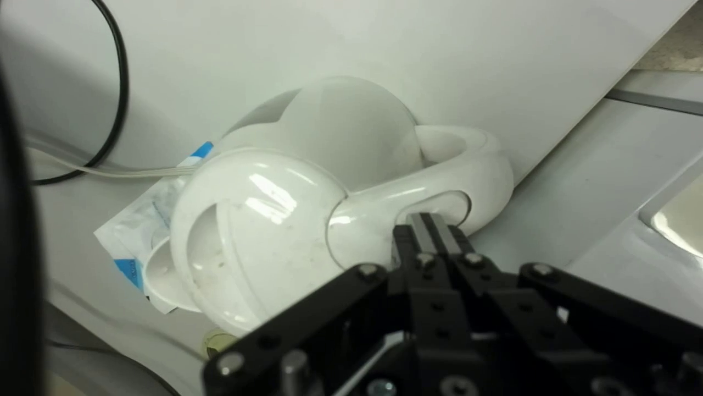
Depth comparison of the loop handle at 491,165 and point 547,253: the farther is point 547,253.
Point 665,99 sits 30.8 cm from the camera.
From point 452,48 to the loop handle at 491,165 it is 21.7 cm.
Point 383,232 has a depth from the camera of 17.8 cm.
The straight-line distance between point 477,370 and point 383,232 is 10.3 cm.
